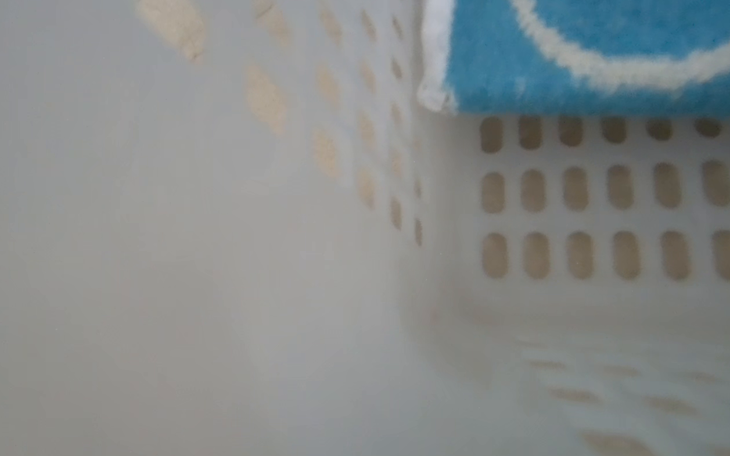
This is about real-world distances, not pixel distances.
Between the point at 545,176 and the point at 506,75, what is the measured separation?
0.030m

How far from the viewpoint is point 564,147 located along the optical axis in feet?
0.348

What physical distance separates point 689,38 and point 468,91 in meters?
0.038

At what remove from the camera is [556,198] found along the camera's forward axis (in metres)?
0.104

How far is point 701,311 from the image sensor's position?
0.094 metres

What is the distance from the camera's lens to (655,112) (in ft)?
0.279

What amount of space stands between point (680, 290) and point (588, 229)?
22 millimetres

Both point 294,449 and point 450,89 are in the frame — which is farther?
point 450,89

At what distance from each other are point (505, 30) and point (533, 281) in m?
0.054

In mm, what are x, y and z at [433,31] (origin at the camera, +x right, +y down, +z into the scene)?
(15, -41, 92)

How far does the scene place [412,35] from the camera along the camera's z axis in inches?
3.72

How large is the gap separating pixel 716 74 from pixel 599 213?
1.27 inches

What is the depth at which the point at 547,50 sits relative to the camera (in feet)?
0.279

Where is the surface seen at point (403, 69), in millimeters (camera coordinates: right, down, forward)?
(8, -32, 89)

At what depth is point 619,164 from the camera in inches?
4.07

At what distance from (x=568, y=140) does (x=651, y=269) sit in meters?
0.034

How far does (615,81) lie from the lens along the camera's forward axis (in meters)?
0.083

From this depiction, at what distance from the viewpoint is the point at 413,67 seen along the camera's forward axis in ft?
0.307

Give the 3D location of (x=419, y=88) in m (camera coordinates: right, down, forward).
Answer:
(0.012, -0.030, 0.093)
